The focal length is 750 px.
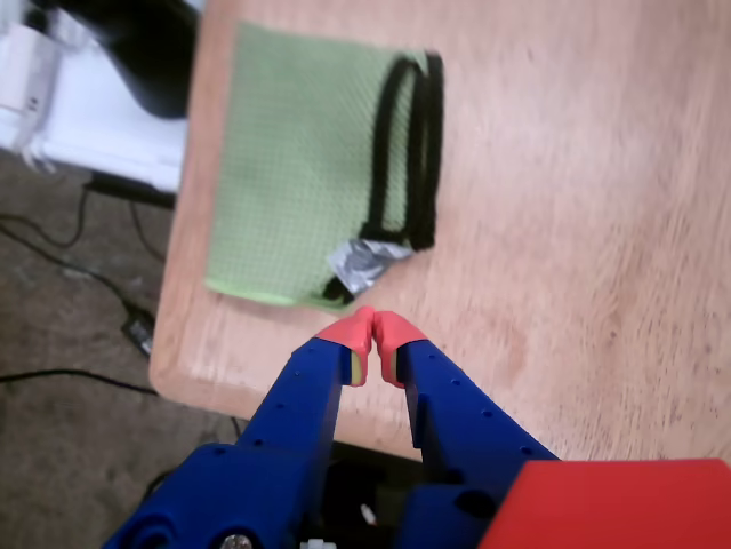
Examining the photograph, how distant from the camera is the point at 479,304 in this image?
1.466 ft

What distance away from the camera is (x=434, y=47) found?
0.435 m

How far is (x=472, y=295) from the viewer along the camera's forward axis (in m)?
0.447

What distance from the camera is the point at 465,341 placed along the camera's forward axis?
0.448 m

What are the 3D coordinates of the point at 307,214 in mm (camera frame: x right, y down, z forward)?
(-48, -33, 432)

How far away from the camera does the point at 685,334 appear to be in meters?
0.447

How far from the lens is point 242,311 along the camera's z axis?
44.2 cm

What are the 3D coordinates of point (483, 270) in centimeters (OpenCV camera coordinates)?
(5.5, 0.0, 44.5)

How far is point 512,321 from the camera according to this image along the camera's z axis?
17.60 inches

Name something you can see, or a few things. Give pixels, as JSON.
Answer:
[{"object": "table", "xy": [571, 206]}, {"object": "cloth", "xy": [303, 172]}]

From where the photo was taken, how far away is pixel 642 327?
44.7 cm
